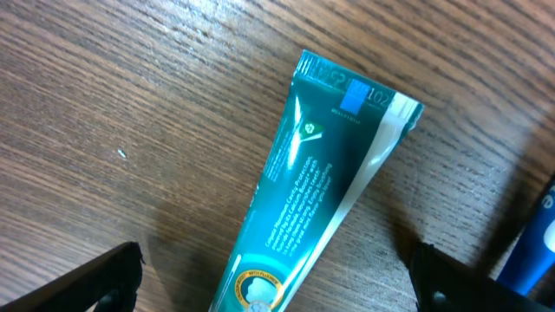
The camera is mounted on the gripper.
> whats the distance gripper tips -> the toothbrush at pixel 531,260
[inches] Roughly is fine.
3 inches
